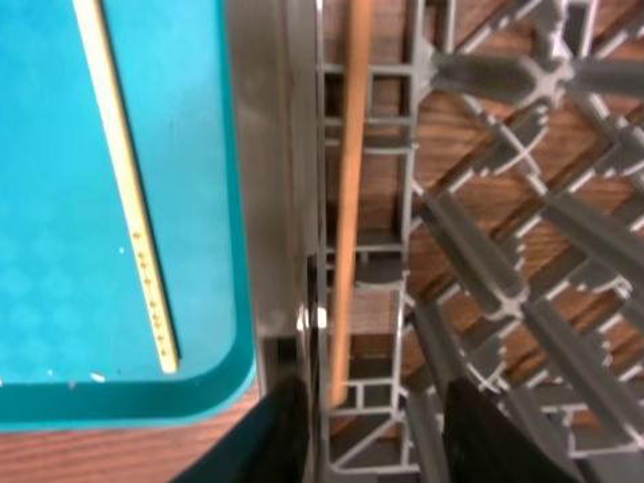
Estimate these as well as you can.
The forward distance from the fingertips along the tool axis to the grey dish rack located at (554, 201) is 9.6 cm.
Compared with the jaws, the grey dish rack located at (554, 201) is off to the right.
